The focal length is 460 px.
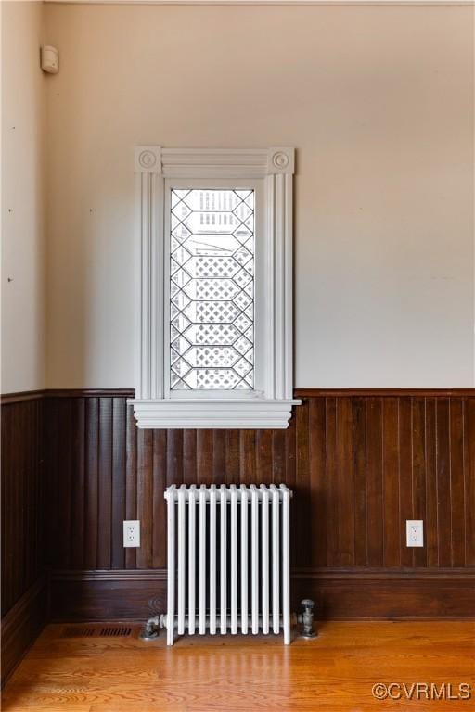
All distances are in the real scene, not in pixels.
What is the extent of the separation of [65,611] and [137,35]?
272 centimetres

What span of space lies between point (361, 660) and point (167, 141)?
242 centimetres

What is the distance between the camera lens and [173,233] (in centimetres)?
221

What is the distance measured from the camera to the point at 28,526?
6.53ft

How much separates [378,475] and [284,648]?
86 cm

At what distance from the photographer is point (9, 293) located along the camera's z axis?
181 cm

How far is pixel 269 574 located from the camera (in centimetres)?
203

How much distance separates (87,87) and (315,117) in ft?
3.59

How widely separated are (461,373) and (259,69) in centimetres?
174

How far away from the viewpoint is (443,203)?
223 cm

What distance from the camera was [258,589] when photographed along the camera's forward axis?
2027 mm

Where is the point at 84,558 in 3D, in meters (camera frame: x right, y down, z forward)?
(-0.71, 0.95, 2.16)

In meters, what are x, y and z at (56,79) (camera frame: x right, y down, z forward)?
(-0.86, -1.31, 2.18)

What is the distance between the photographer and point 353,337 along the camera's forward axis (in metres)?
2.21

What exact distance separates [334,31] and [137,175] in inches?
45.8

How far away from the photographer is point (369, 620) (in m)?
2.16

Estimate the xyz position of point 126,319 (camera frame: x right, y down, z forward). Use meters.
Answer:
(-0.53, -0.17, 2.19)

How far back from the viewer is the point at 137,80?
2188 millimetres
